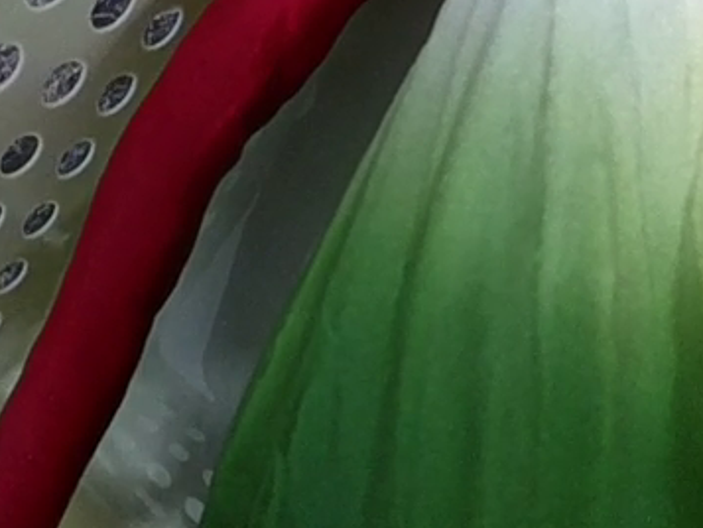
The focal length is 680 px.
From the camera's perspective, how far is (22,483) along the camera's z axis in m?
0.087

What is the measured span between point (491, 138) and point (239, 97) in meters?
0.038

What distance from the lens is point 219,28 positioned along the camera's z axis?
3.44 inches

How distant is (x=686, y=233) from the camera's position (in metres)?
0.060

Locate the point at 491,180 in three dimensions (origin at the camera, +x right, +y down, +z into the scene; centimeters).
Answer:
(1.3, -0.8, 6.4)

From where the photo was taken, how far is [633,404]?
0.191 feet

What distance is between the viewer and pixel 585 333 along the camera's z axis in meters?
0.060

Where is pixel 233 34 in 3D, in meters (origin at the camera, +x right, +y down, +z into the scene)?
(-0.016, -0.031, 0.087)

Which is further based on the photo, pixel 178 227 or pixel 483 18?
pixel 178 227

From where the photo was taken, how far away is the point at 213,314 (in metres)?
0.140

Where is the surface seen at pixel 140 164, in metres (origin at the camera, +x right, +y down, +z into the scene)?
(-0.028, -0.013, 0.087)

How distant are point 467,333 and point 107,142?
80 mm

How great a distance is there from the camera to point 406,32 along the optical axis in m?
0.122

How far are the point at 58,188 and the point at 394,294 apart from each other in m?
0.074

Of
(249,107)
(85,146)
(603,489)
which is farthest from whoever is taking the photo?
(85,146)

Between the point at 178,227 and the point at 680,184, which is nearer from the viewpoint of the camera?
the point at 680,184

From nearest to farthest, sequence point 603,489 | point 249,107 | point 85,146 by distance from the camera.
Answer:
point 603,489
point 249,107
point 85,146

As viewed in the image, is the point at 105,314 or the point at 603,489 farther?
the point at 105,314

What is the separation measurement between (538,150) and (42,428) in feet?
0.247

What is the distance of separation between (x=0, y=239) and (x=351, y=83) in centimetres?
7.2

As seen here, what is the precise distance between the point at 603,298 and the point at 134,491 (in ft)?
0.422

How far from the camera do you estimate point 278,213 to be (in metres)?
0.134

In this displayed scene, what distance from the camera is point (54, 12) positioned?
0.085m
